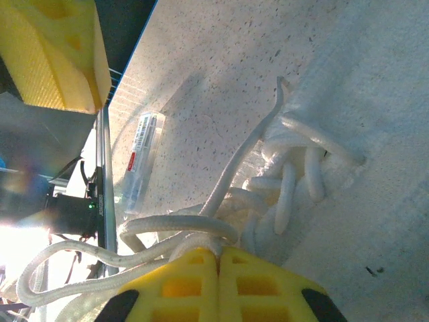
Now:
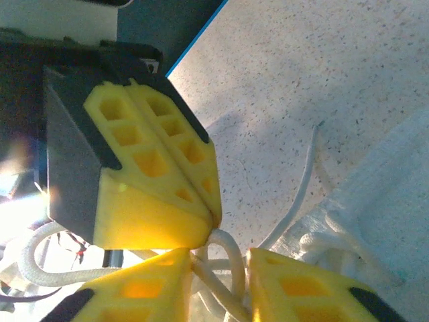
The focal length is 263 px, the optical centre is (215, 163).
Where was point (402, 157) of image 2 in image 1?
[349, 43]
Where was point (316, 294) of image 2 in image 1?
on the gripper
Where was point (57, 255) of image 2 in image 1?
[57, 263]
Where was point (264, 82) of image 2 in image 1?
[219, 33]
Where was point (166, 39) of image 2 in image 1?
[120, 21]
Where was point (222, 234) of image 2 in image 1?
moved
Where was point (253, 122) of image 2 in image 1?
[214, 74]
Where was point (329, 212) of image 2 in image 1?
[284, 114]
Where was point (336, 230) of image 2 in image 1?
[292, 126]
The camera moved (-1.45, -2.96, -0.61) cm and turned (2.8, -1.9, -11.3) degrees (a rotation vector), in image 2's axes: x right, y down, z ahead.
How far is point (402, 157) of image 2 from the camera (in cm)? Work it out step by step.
Same point in image 1: (349, 43)
Lens distortion: small
With the camera's turn undone = (349, 43) rotated by (-2.8, 1.9, 11.3) degrees = (377, 85)
Shift in y = 85 - 157 = -72 px
Pixels from centre = 85 - 163 = -78 px
Depth = (focal length · move down - pixels from centre · move ahead) / shift = (263 · (-2.96) - (-78) · (-0.61)) / (-72) = (-778.48 - 47.58) / (-72) = -826.06 / (-72) = 11.5 cm
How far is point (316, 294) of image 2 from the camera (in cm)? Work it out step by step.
Same point in image 1: it moves with the camera, so can't triangulate
Depth by eye ≈ 6.7 cm
